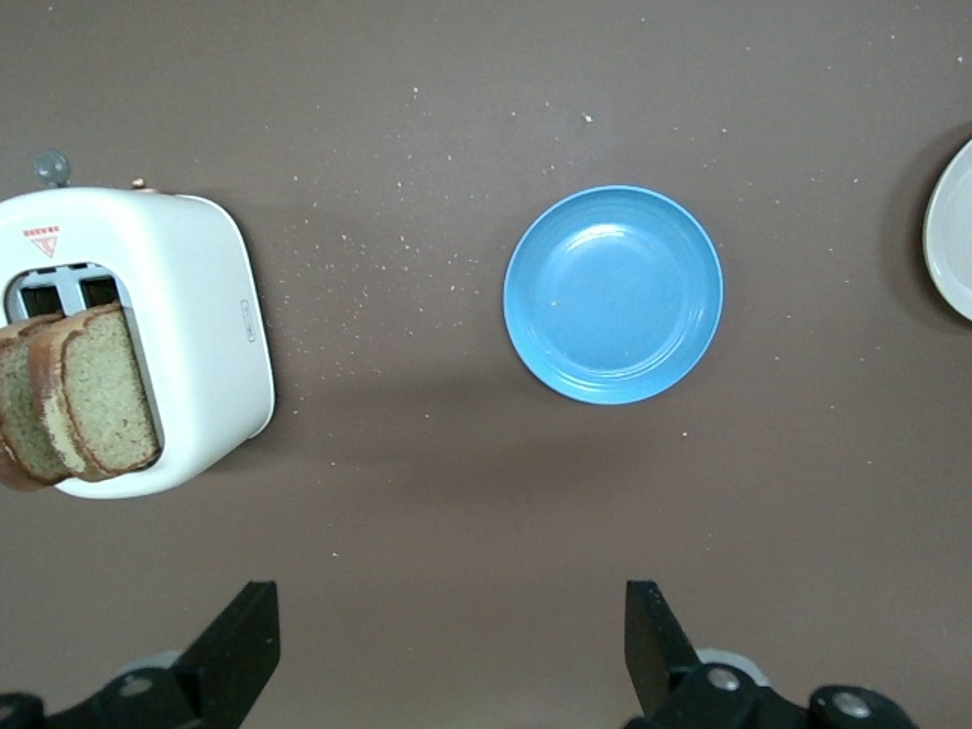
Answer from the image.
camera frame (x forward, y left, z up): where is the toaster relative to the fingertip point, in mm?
(242, 219, 143)

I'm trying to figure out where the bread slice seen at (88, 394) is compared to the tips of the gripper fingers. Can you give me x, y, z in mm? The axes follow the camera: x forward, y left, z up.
(198, 239, 48)

